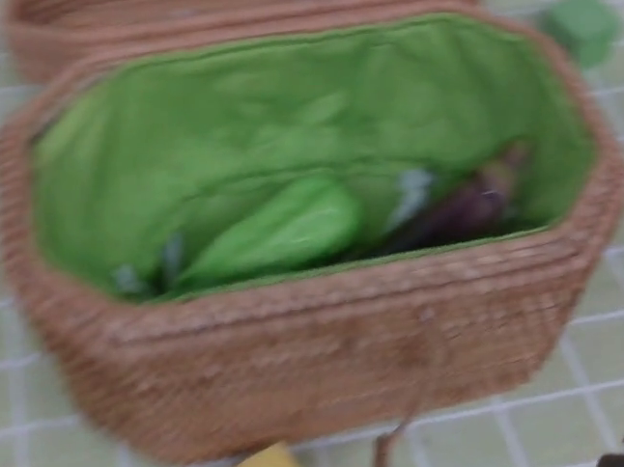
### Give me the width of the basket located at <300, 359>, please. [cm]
Something like 25.0cm.

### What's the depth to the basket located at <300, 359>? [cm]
Maybe 34.3cm.

